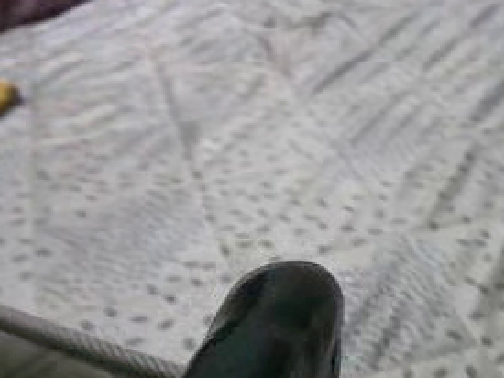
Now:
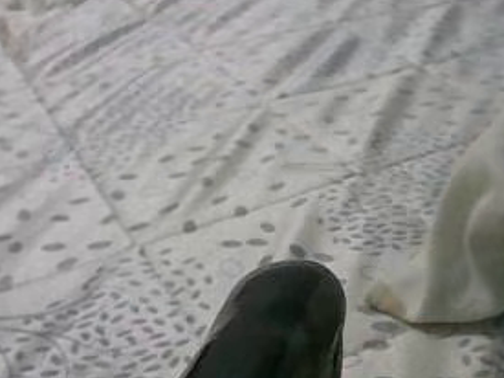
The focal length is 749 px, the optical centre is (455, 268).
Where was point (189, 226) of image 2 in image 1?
[433, 225]
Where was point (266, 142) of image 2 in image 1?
[478, 169]
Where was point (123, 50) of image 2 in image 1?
[362, 76]
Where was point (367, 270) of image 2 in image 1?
out of view
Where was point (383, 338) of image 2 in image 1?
out of view
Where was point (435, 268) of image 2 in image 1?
out of view
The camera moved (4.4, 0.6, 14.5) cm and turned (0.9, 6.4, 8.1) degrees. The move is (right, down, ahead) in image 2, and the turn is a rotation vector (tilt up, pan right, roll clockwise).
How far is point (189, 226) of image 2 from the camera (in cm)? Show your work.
Match in image 1: (433, 225)
Lens distortion: small
With the camera's turn undone = (433, 225) rotated by (-0.9, -6.4, -8.1) degrees = (344, 246)
Disparity in x = 344 - 189 = 155 px
Pixels from centre = 344 - 455 = -111 px
Depth = (focal length * move right - pixels from centre * move ahead) / disparity = (749 * 4.4 - (-111) * 14.5) / 155 = (3295.6 - (-1609.5)) / 155 = 4905.1 / 155 = 31.6 cm
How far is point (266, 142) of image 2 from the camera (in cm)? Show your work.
Match in image 1: (478, 169)
Lens distortion: small
With the camera's turn undone = (478, 169) rotated by (-0.9, -6.4, -8.1) degrees = (381, 184)
Disparity in x = 381 - 266 = 115 px
Pixels from centre = 381 - 455 = -74 px
Depth = (focal length * move right - pixels from centre * move ahead) / disparity = (749 * 4.4 - (-74) * 14.5) / 115 = (3295.6 - (-1073)) / 115 = 4368.6 / 115 = 38.0 cm
